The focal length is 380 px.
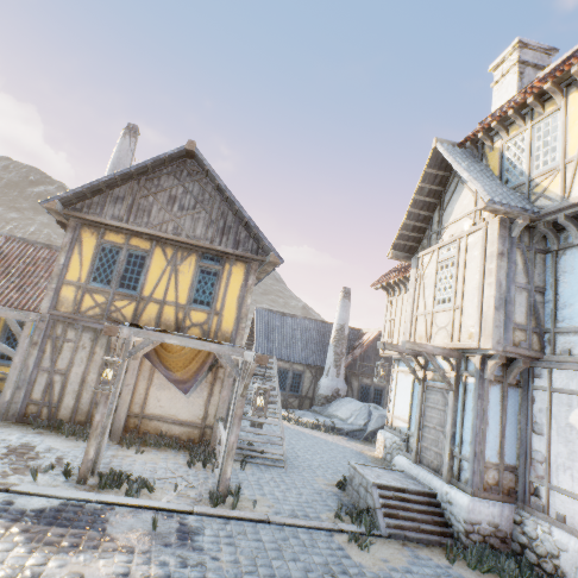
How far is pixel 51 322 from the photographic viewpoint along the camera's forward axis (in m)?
10.7

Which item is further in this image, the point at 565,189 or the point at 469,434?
the point at 469,434

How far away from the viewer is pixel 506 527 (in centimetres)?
810

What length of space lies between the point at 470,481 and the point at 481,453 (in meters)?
0.60

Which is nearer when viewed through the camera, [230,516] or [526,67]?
[230,516]

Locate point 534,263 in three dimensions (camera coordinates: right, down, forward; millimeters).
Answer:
(5434, -595, 8730)

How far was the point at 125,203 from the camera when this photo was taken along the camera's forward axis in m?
11.3

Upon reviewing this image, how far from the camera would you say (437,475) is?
9.49 m

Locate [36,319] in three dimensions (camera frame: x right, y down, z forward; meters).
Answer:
(-7.21, 0.85, 10.54)

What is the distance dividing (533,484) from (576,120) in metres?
7.48

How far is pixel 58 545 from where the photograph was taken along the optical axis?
5.20 m

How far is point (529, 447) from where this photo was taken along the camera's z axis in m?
8.28

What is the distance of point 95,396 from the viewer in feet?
35.2

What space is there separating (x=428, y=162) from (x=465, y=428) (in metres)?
7.40

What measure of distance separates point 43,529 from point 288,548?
3.75 metres

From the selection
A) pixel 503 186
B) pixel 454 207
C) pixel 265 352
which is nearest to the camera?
pixel 503 186

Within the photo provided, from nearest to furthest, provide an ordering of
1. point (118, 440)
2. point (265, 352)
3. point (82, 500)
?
point (82, 500) → point (118, 440) → point (265, 352)

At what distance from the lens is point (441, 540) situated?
8.05 metres

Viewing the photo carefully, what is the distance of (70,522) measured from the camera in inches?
229

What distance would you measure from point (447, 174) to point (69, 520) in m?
12.2

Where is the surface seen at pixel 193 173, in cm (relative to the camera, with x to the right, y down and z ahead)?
(-314, -379, 1204)

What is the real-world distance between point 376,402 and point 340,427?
5.75 m

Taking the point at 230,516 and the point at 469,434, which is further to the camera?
the point at 469,434
